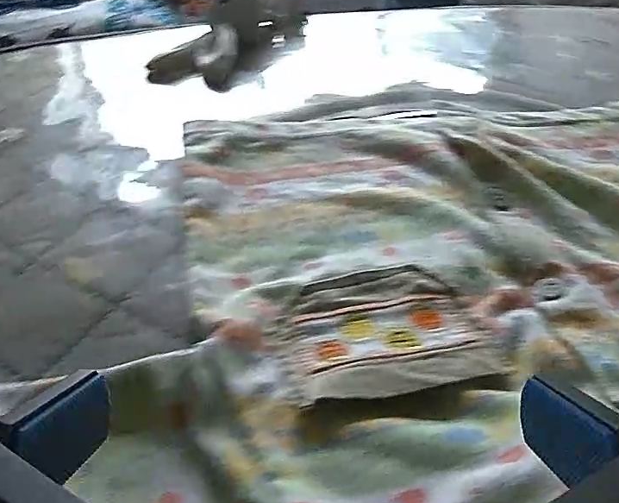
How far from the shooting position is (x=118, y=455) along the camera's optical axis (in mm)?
199

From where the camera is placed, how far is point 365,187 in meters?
0.34

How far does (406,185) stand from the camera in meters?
0.34

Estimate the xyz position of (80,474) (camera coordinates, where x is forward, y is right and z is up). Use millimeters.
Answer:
(193, -75, -74)

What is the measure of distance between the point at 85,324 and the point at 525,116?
1.021 ft

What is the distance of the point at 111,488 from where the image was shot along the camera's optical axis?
190 mm

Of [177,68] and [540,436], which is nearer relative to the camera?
[540,436]

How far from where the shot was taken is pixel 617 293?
26.7 cm

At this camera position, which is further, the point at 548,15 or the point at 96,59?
the point at 548,15

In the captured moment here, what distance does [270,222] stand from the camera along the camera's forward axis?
1.019 feet

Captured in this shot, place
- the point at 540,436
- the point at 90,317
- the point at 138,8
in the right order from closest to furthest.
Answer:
the point at 540,436
the point at 90,317
the point at 138,8

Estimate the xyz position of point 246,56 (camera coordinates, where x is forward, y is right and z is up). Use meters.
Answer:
(0.490, -0.050, 0.153)

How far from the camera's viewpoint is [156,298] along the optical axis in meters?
0.27

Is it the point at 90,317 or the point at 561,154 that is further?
the point at 561,154

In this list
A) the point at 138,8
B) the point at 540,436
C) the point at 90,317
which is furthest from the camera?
the point at 138,8

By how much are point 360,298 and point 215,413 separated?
8.4cm

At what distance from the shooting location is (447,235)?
0.30 metres

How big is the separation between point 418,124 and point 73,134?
8.62 inches

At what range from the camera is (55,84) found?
0.45 m

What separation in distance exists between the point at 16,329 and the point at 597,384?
22.9 centimetres

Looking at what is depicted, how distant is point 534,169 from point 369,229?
11.3 cm

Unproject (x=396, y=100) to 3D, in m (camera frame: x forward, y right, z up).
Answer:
(0.428, 0.059, 0.103)

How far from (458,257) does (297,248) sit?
0.07m
